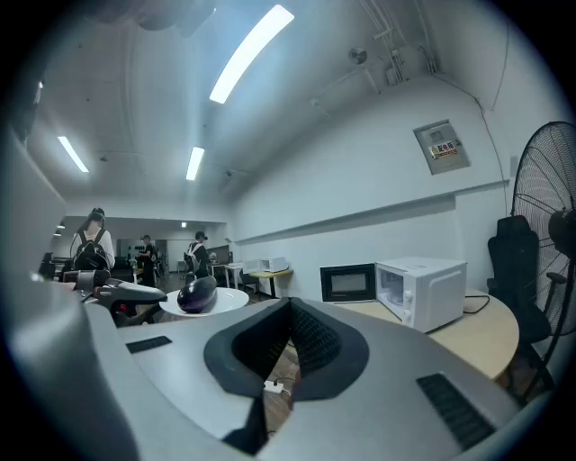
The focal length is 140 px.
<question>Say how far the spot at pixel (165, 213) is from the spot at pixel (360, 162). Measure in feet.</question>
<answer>It comes to 16.0 feet.</answer>
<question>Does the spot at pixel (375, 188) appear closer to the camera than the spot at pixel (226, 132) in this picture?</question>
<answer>yes</answer>
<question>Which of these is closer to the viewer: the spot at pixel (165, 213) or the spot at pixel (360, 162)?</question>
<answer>The spot at pixel (360, 162) is nearer the lens.</answer>
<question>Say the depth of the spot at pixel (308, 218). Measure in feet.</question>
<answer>It's 6.8 feet away.</answer>
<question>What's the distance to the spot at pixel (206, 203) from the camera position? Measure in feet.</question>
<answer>I'd say 13.0 feet.</answer>
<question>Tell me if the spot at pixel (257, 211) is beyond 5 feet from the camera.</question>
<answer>yes</answer>
